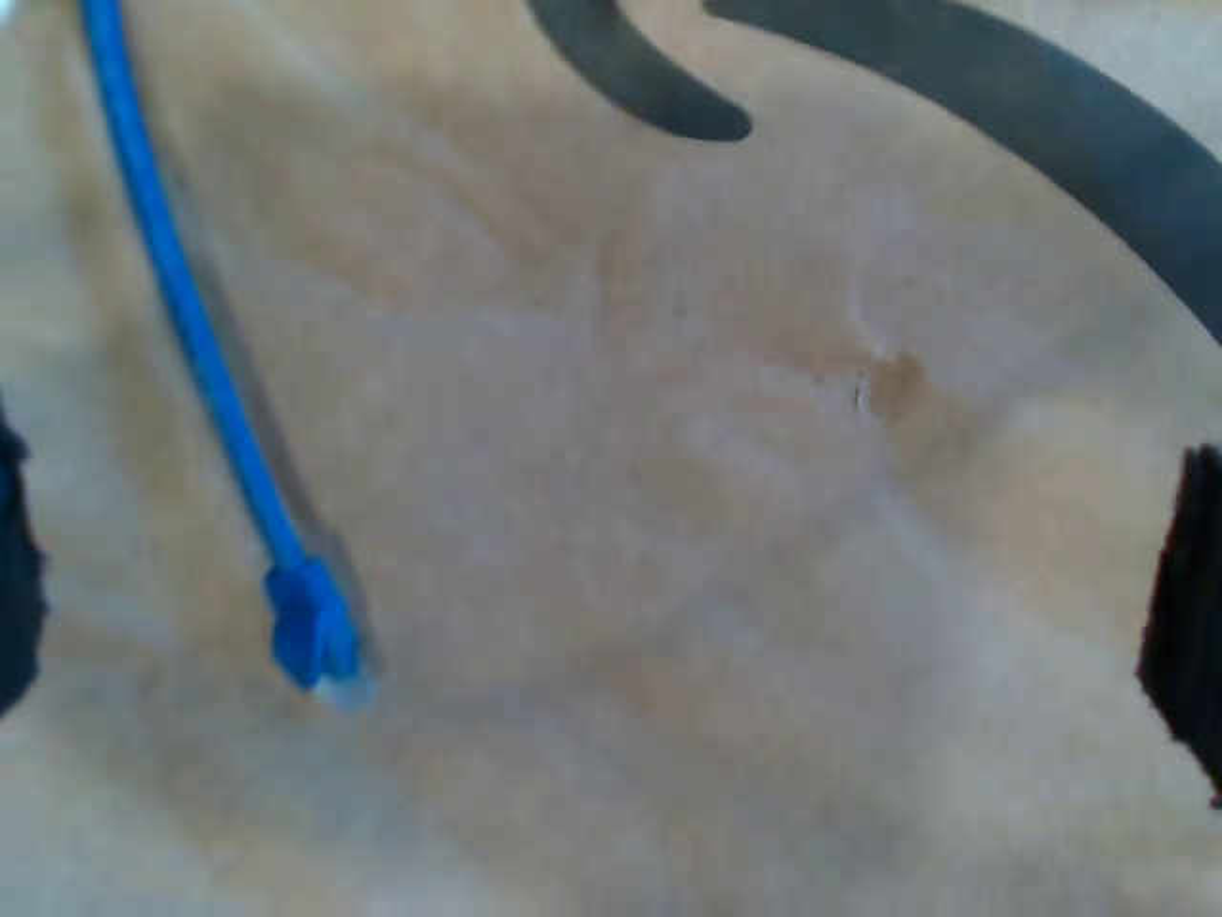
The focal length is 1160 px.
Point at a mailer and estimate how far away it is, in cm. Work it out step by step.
Location: (726, 575)
Edges: (31, 458), (1179, 458)
Span in the image = 1179 - 31 = 1148 px
Physical span ≈ 24.3 cm
Distance from the camera = focal length × physical span / span in the image = 1160 × 24.3 / 1148 = 24.6 cm
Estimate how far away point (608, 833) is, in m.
0.28
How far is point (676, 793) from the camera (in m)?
0.28
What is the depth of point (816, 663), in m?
0.27
